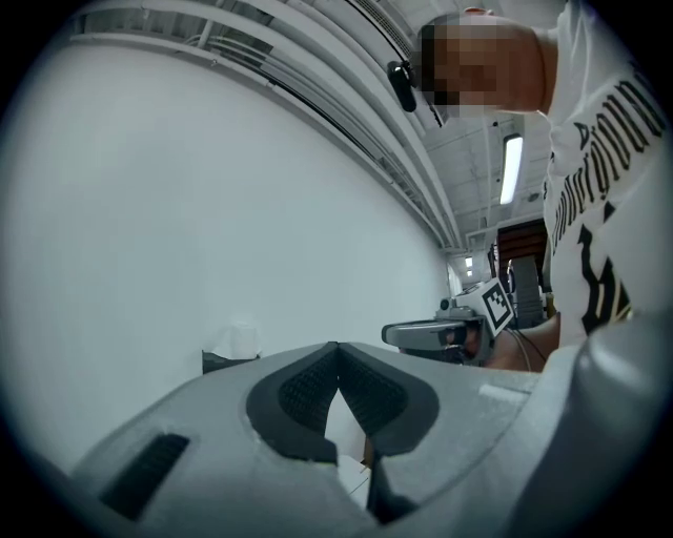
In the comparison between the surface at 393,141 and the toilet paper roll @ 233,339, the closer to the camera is the toilet paper roll @ 233,339.
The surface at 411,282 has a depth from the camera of 162.1 centimeters.
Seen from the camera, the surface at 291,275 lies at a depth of 65.4 centimeters.
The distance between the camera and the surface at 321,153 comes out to 92.5 centimeters.
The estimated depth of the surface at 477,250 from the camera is 339.2 centimeters.
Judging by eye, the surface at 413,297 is 161.0 centimeters from the camera.
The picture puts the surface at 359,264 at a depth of 100.1 centimeters.
